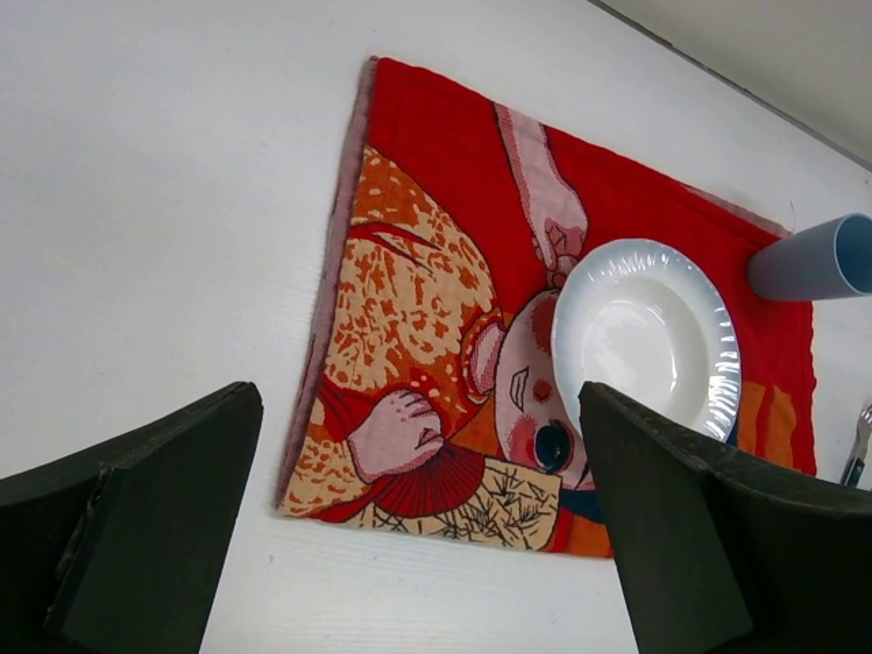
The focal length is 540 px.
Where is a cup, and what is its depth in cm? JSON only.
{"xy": [814, 258], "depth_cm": 49.4}
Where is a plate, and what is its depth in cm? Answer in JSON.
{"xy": [647, 341], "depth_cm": 48.8}
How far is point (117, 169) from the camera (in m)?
0.35
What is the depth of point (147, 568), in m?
0.09
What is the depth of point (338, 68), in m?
0.42
